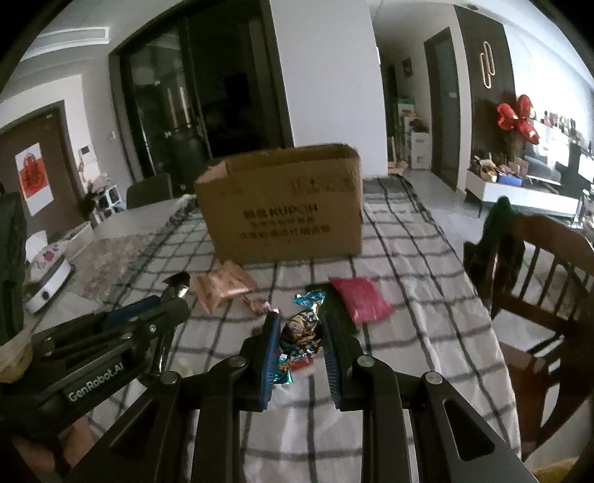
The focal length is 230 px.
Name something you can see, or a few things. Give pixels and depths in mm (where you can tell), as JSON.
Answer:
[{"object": "small wrapped sweet", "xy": [260, 307], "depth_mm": 268}, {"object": "pink pack", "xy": [360, 299], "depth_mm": 243}, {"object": "foil-wrapped candy", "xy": [302, 329], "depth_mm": 107}, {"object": "cardboard box", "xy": [286, 208], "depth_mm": 300}, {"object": "peach-coloured bag", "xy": [223, 288], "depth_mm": 288}, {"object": "wooden chair", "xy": [551, 234]}]

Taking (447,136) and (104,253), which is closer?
(104,253)

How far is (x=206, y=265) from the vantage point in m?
0.386

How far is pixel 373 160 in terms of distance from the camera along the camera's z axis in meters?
1.328

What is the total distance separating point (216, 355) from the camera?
23.2 centimetres

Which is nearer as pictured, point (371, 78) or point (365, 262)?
point (365, 262)

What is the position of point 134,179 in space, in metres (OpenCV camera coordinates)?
(-1.539, -0.709, 1.621)

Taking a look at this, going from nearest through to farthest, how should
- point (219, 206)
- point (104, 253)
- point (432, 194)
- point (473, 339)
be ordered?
point (473, 339) → point (219, 206) → point (104, 253) → point (432, 194)

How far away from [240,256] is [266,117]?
4.680 feet

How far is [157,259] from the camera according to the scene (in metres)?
0.431

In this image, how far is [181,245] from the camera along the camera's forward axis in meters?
0.463

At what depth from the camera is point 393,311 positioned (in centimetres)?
24.6

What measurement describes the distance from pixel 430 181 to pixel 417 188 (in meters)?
0.399

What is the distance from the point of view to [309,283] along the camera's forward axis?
0.310 meters

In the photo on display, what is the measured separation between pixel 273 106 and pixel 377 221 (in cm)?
132.1

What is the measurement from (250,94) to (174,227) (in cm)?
131.6

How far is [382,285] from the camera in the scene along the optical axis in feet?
0.938

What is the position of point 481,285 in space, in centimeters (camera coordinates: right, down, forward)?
(31.9, 5.2, 31.0)
